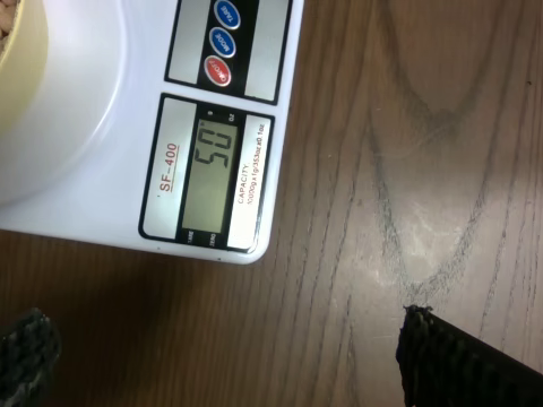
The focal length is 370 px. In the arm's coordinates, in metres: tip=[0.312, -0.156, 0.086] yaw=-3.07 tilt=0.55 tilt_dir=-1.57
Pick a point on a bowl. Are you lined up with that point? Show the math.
Bowl: at (5, 93)
Spot straight below the gripper: (220, 285)
Gap right in the image ≈ -0.071 m
Gap up in the image ≈ 0.071 m
Image right, in the arm's axes = (cos(yaw), sin(yaw)) = (cos(-3.07), sin(-3.07)) = (-0.997, -0.072)
Image up, in the arm's axes = (-sin(yaw), cos(yaw)) = (0.072, -0.997)
Move = gap right × image right + gap up × image up = -0.071 × (-0.997, -0.072) + 0.071 × (0.072, -0.997) = (0.076, -0.066) m
New position = tip + move = (0.312, -0.156) + (0.076, -0.066) = (0.388, -0.222) m
Distance to move = √(0.076² + (-0.066)²) = 0.101 m
Lined up (within 0.02 m)? 0.101 ≥ 0.02, so no
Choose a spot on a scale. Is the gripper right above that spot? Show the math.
Scale: at (97, 147)
Spot straight below the gripper: (220, 285)
Gap right in the image ≈ -0.056 m
Gap up in the image ≈ 0.064 m
Image right, in the arm's axes = (cos(yaw), sin(yaw)) = (cos(-3.07), sin(-3.07)) = (-0.997, -0.072)
Image up, in the arm's axes = (-sin(yaw), cos(yaw)) = (0.072, -0.997)
Move = gap right × image right + gap up × image up = -0.056 × (-0.997, -0.072) + 0.064 × (0.072, -0.997) = (0.060, -0.060) m
New position = tip + move = (0.312, -0.156) + (0.060, -0.060) = (0.372, -0.216) m
Distance to move = √(0.060² + (-0.060)²) = 0.085 m
Lined up (within 0.02 m)? 0.085 ≥ 0.02, so no
